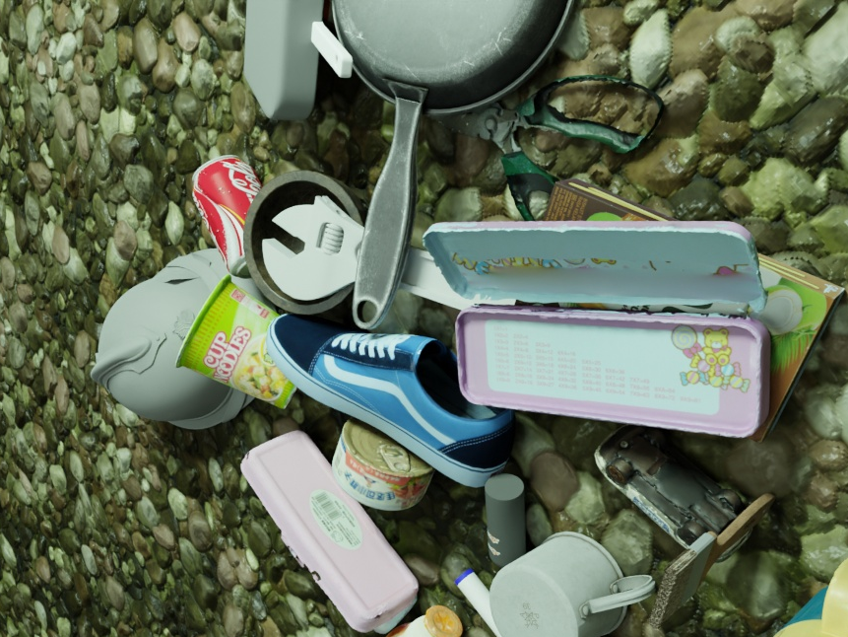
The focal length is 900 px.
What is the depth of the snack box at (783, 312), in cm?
59.0
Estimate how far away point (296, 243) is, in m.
0.760
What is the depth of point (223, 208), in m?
0.819
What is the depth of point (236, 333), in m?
0.785
